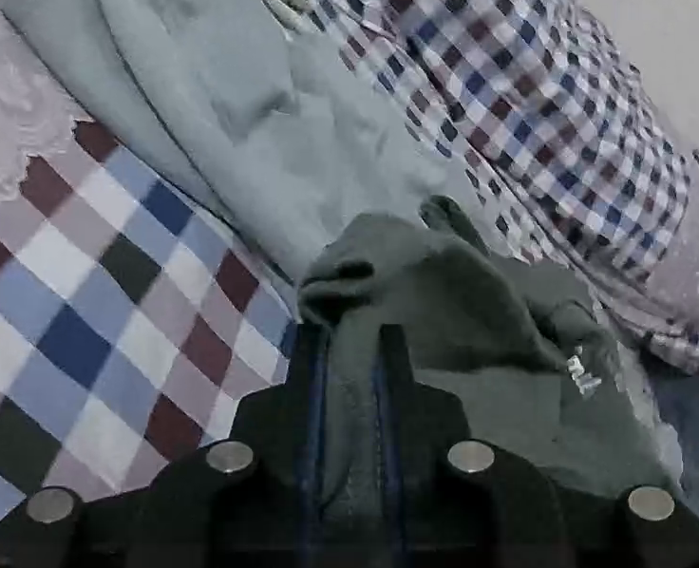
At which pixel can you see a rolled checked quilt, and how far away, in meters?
(498, 28), 0.645 meters

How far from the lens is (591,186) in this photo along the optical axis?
2.532 feet

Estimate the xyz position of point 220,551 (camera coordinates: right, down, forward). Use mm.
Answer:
(-16, 34, 67)

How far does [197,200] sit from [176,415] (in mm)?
117

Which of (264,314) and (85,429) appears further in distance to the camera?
(264,314)

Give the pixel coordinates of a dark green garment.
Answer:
(479, 323)

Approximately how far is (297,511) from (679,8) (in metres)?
1.320

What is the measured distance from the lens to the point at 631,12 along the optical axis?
1.032 meters

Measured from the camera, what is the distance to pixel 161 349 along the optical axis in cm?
22.5

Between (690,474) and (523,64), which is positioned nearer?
(523,64)

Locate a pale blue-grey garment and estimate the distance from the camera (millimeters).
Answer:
[165, 9], 283 millimeters

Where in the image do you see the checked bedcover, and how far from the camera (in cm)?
(23, 342), 17.3 cm

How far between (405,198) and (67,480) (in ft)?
1.142

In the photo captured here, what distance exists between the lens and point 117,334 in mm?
210

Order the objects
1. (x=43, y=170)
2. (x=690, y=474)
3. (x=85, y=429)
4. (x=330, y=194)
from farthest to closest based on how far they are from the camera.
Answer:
(x=690, y=474), (x=330, y=194), (x=43, y=170), (x=85, y=429)

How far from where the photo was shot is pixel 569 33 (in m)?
0.738

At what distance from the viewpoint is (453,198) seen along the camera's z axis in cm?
51.0

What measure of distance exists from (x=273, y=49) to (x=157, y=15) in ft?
0.272

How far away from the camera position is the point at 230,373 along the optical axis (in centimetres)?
25.2

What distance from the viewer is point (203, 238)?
0.277m

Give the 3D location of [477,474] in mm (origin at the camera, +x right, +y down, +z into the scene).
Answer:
(17, 26, 76)
